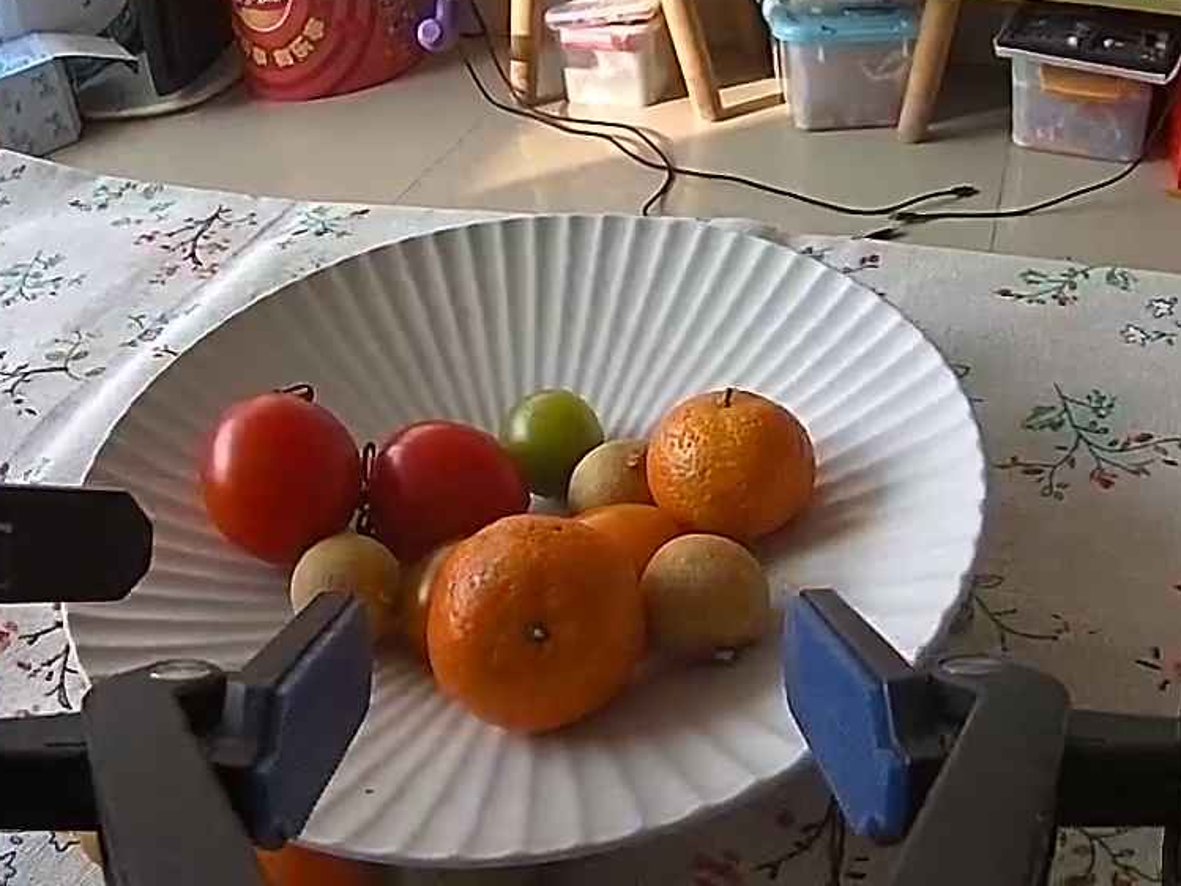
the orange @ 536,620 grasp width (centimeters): 4
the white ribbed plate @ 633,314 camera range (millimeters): 325
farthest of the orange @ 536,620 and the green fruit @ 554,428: green fruit
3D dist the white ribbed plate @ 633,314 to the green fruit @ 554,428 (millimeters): 52
